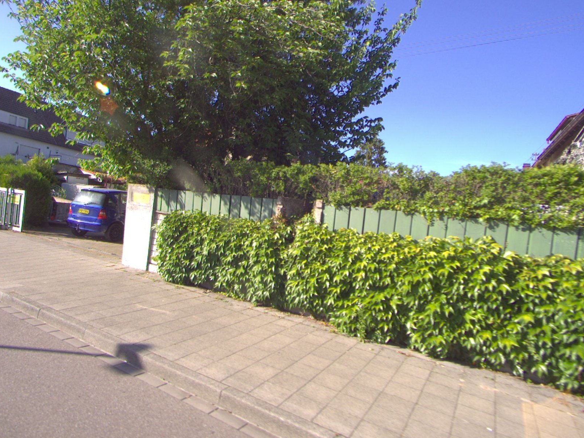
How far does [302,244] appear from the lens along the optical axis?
5.25 m

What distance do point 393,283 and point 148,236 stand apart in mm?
4925

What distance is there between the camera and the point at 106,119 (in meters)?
6.77

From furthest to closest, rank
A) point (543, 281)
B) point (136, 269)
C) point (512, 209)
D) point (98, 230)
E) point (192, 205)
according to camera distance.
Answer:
1. point (98, 230)
2. point (136, 269)
3. point (192, 205)
4. point (512, 209)
5. point (543, 281)

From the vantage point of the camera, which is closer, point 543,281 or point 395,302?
point 543,281

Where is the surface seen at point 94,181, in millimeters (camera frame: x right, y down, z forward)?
(-12426, -2234, 22083)

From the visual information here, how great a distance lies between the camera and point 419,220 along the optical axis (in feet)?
15.8

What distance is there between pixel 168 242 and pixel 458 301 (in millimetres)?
4770

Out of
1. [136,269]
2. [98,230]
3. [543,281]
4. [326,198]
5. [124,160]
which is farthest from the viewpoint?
[98,230]

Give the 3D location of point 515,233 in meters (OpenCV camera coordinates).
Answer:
(2.57, 0.16, 4.30)

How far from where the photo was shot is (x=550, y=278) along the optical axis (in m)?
3.93

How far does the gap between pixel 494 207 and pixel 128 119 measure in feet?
21.3

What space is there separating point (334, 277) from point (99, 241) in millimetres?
8709

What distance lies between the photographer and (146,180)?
270 inches

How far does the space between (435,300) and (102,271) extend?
596cm

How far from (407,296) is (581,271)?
67.6 inches

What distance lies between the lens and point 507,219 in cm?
434

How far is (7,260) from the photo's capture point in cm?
710

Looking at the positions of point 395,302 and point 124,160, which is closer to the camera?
point 395,302

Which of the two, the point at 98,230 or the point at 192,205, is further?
the point at 98,230

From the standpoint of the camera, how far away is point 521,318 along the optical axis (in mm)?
4043

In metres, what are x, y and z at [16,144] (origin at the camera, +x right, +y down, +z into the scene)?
(-28.31, -7.41, 35.78)

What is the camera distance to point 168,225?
6648 mm
